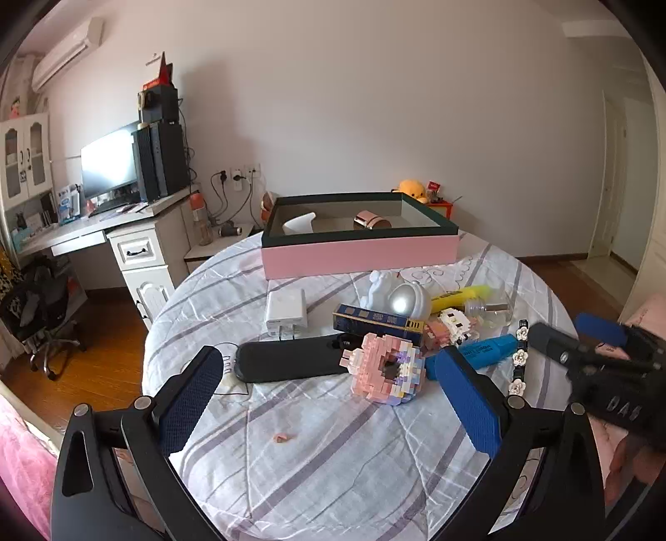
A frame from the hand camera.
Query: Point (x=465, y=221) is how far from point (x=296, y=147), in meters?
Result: 1.195
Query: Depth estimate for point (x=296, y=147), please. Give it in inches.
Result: 49.7
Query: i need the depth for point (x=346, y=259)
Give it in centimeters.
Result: 33.7
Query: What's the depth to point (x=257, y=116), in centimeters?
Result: 115.3
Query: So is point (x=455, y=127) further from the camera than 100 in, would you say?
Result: No.
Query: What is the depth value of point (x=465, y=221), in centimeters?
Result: 155.5
